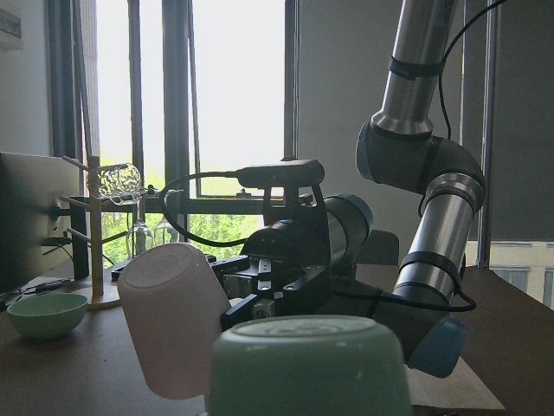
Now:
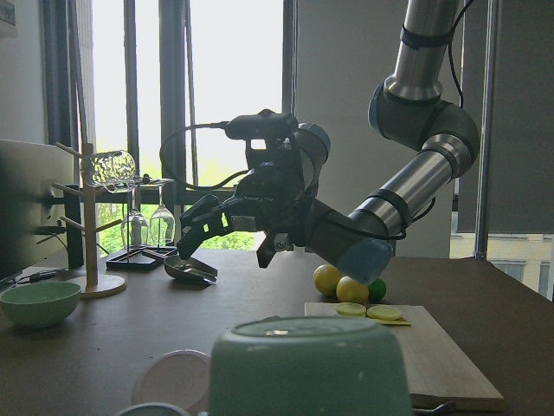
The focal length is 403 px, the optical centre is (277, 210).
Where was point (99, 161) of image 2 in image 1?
[106, 174]
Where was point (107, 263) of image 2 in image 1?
[113, 274]
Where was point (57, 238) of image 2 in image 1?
[63, 249]
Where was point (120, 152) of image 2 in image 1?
[126, 165]
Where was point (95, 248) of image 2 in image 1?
[101, 259]
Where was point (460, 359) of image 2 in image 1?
[463, 370]
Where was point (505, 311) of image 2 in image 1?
[508, 321]
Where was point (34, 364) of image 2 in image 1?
[42, 376]
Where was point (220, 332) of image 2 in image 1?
hidden
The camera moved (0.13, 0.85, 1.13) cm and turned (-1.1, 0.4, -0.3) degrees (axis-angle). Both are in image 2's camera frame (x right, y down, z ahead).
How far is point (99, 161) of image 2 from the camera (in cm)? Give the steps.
Same point in image 1: (106, 174)
Lens distortion: small
Corrected for the turn = (106, 174) rotated by (1.1, -0.4, 0.3) degrees = (103, 165)
Parallax in x = 103 − 99 = 4 px, too small to triangulate
Depth ≈ 88.3 cm
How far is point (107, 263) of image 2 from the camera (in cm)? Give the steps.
Same point in image 1: (113, 274)
Lens distortion: small
Corrected for the turn = (113, 274) rotated by (1.1, -0.4, 0.3) degrees = (110, 265)
Parallax in x = 110 − 107 = 3 px, too small to triangulate
Depth ≈ 113.1 cm
